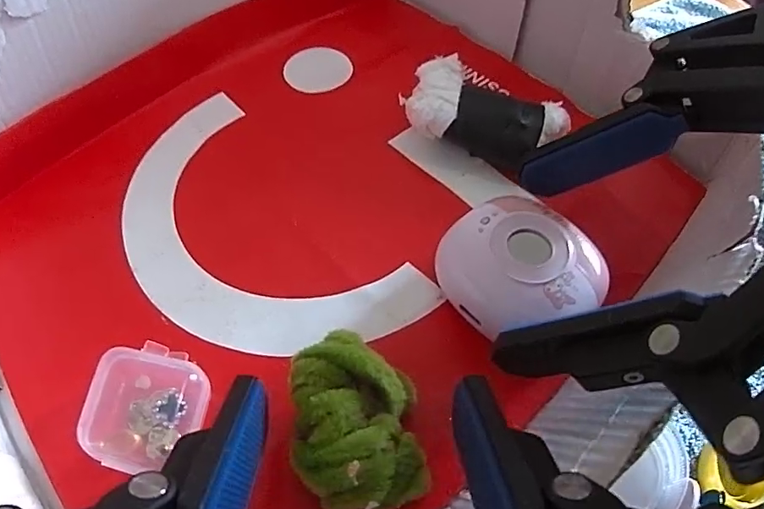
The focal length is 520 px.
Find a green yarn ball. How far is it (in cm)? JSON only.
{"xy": [355, 458], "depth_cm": 10.9}
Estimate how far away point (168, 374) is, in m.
0.13
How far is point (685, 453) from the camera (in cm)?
13.5
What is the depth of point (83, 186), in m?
0.18
